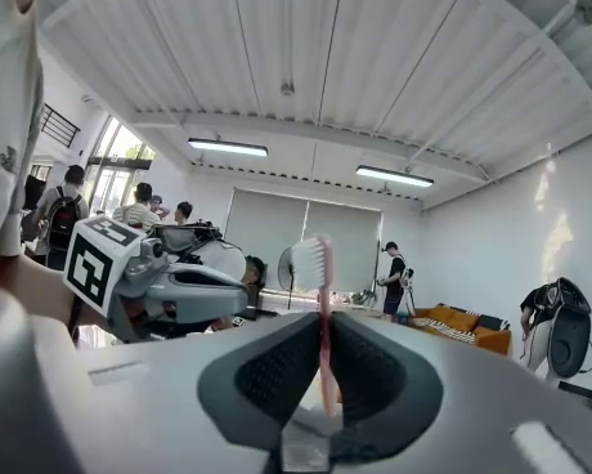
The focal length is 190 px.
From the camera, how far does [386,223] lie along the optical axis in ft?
12.72

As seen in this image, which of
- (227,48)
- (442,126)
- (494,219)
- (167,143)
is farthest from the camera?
(167,143)

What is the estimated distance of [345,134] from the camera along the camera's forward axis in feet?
6.71

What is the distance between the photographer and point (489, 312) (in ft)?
6.26

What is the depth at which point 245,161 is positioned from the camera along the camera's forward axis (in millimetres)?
3528

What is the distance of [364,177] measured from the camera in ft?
10.66

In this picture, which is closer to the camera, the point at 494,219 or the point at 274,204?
the point at 494,219

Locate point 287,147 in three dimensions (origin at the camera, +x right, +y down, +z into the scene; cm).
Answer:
(-15.1, -134.1, 275.4)

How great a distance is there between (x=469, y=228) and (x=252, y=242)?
4.08 m

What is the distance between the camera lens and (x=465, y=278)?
2492 mm

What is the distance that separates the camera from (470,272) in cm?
238.5

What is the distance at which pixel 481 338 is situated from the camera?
1.55 metres

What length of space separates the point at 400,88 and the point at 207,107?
7.307ft

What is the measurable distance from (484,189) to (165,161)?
6.66m

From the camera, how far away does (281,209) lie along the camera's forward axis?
4.10m

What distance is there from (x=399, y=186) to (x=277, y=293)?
10.525 feet

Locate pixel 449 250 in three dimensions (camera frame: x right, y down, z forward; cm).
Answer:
(280.2, 31.1, 292.4)

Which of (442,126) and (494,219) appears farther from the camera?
(494,219)

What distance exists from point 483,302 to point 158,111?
17.973 ft

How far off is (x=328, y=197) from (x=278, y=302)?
7.721ft

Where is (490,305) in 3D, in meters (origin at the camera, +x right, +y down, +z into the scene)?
(2.700, 1.077, 1.900)

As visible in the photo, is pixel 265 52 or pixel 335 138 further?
pixel 335 138

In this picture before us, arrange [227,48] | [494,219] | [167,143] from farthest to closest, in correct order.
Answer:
[167,143] → [494,219] → [227,48]
